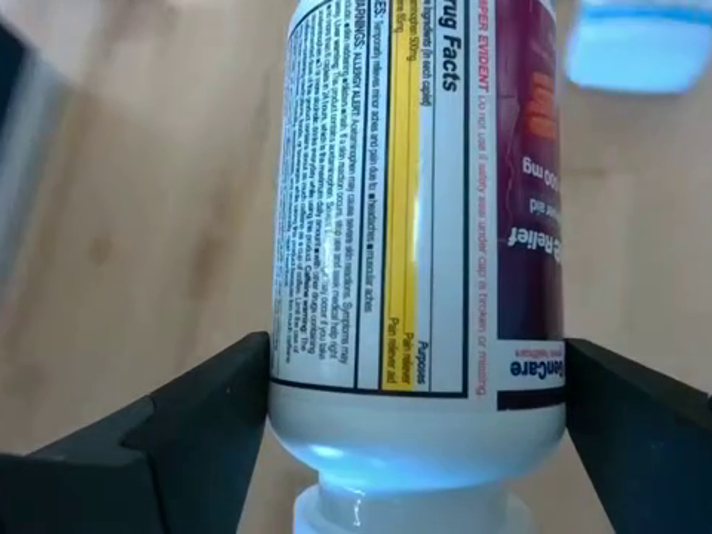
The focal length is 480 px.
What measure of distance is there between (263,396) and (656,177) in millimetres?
186

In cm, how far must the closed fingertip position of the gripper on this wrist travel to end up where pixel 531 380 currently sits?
3.0

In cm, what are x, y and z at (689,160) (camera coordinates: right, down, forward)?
(13.8, -4.4, 19.4)

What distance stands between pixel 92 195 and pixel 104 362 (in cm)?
9.8

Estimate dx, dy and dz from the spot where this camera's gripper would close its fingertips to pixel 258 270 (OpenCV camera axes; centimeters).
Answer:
(-6.1, -1.8, 12.8)

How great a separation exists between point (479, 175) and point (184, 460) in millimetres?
66

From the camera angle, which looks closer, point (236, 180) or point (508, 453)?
point (508, 453)

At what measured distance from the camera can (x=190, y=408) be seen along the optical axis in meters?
0.07

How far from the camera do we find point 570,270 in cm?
19.6

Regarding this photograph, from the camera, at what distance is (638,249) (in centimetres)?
19.1

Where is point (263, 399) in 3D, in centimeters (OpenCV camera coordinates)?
(-1.8, 2.7, 9.6)

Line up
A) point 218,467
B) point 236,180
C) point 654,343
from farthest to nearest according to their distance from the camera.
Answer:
1. point 236,180
2. point 654,343
3. point 218,467

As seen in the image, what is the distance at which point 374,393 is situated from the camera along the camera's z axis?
0.08 meters

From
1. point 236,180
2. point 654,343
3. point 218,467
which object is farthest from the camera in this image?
point 236,180

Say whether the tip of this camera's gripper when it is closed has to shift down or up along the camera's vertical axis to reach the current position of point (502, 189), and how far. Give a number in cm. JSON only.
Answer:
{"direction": "up", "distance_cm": 3.4}

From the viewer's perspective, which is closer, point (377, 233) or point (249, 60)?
point (377, 233)

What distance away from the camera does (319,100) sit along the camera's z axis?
9.4cm

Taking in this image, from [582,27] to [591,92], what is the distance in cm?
3.8

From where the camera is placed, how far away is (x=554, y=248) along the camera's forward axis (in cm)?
9.2

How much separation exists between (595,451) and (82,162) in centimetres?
30.4

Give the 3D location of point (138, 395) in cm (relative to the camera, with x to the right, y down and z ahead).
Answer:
(-10.7, 6.3, 23.8)

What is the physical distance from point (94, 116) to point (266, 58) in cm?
11.5

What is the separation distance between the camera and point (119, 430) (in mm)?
63

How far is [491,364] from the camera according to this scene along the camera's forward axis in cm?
8.2

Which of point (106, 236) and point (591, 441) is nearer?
point (591, 441)

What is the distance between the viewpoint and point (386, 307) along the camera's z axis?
84mm

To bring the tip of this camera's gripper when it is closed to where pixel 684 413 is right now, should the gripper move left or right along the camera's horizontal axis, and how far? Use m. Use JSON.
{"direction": "right", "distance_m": 0.034}
